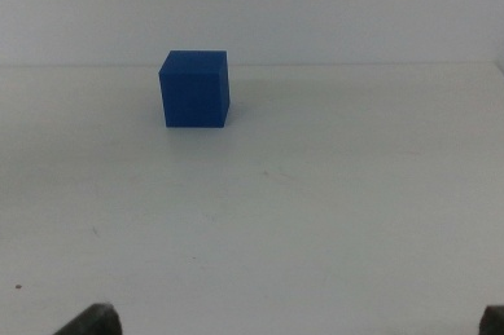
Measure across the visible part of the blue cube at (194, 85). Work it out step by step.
True size ≈ 6.8 cm
Edge pixels: (194, 51), (194, 127)
Size in the image = 127 - 51 = 76 px
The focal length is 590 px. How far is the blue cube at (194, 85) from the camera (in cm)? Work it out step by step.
Distance = focal length * true size / size in the image = 590 * 6.8 / 76 = 52.8 cm
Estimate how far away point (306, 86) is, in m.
0.593
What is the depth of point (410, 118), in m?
0.530
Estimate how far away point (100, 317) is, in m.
0.105
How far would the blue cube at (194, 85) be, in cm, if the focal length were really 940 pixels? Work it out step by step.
Distance = focal length * true size / size in the image = 940 * 6.8 / 76 = 84.1 cm
